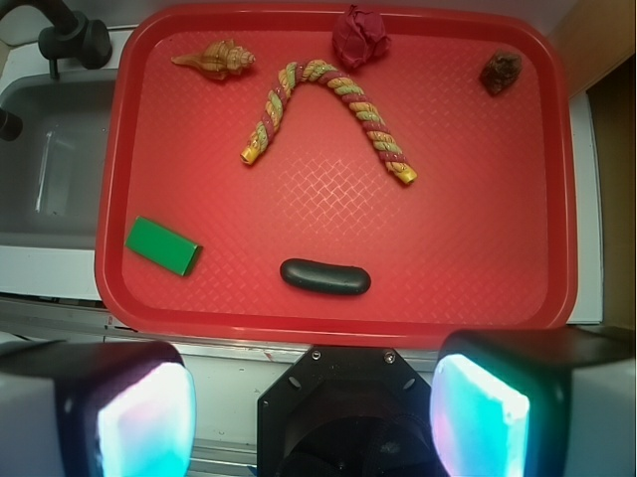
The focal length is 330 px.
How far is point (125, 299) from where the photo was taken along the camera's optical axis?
0.28 metres

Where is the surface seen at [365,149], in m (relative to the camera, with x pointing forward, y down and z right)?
(0.290, -0.083, 0.056)

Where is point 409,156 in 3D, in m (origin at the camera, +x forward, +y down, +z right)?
(0.288, -0.077, 0.095)

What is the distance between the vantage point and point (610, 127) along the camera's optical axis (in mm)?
270

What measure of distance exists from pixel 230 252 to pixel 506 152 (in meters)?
0.26

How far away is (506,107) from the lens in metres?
0.29

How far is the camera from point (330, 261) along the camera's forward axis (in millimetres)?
282

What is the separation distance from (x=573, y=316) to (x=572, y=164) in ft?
0.45

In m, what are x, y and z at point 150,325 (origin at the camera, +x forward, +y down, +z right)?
(0.270, 0.069, -0.127)

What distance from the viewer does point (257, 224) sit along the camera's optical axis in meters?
0.29

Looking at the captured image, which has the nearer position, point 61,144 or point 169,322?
point 169,322

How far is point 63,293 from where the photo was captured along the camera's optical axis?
29.1 centimetres

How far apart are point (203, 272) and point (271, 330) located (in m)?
0.08

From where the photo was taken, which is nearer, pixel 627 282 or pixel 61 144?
pixel 627 282

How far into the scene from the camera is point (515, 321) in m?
0.27

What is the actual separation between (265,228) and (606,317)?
12.54 inches

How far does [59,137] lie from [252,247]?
0.777ft

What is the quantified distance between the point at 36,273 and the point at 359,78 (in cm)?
35.4

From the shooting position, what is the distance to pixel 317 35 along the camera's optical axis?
0.992 ft

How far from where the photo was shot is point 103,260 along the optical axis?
276 mm
